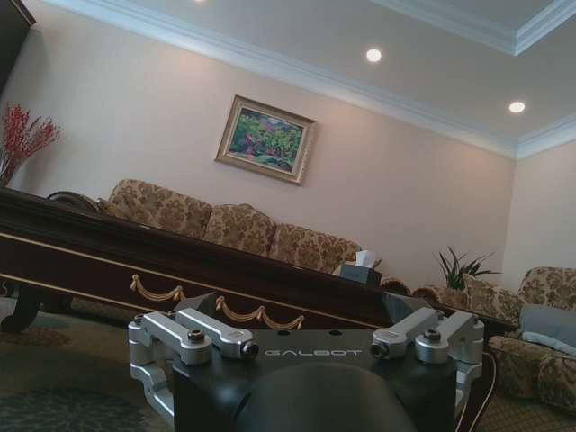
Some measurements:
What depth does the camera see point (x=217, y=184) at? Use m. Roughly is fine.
3.08 meters
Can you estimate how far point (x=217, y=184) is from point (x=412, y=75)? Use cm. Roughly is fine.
199 centimeters
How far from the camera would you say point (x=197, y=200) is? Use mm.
2789 millimeters
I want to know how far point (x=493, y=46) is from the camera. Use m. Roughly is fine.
2.60 meters
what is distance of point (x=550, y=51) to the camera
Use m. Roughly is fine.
2.53 meters
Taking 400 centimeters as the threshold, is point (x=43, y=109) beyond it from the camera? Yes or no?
no
